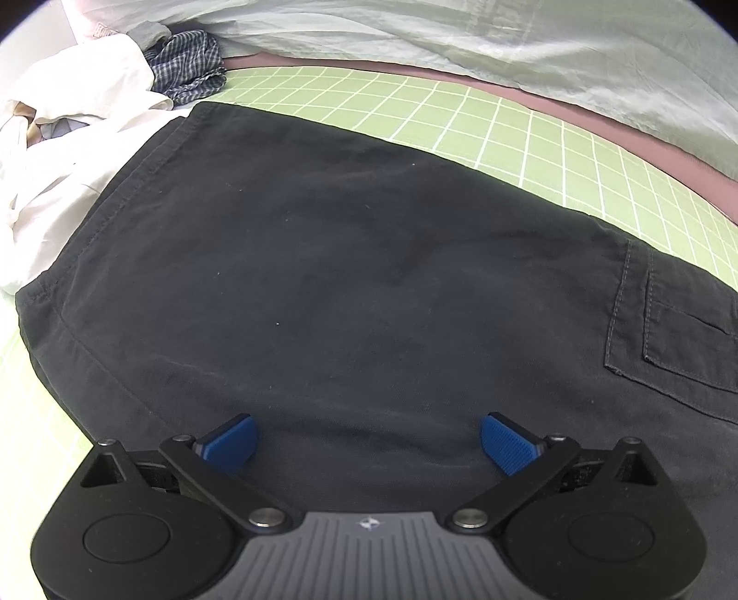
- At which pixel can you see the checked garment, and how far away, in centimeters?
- (189, 69), 35.2 cm
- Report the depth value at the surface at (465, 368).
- 14.6 cm
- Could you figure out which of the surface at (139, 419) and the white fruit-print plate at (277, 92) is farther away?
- white fruit-print plate not found
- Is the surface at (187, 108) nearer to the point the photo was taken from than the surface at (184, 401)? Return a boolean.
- false
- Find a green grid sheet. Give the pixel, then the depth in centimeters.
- (531, 134), 27.6 cm
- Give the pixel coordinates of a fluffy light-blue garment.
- fluffy light-blue garment not found
